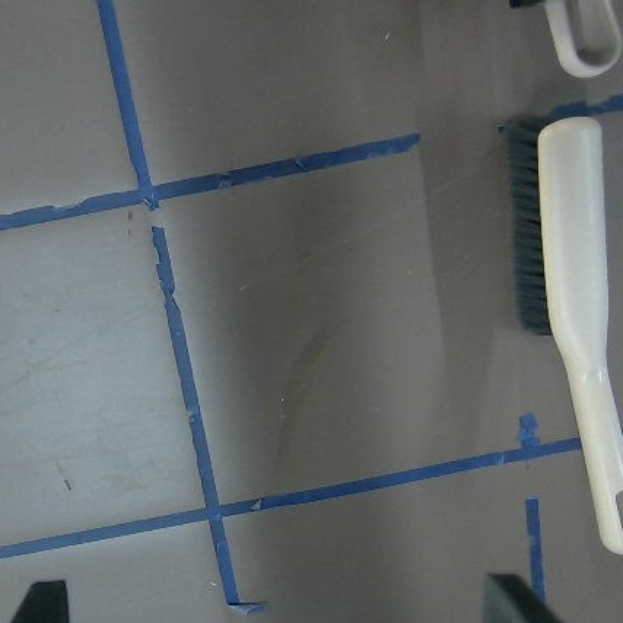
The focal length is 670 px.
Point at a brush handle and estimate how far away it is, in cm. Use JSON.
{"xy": [569, 142], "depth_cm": 40.8}
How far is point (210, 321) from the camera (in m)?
0.478
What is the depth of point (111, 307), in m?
0.473
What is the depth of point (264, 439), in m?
0.502
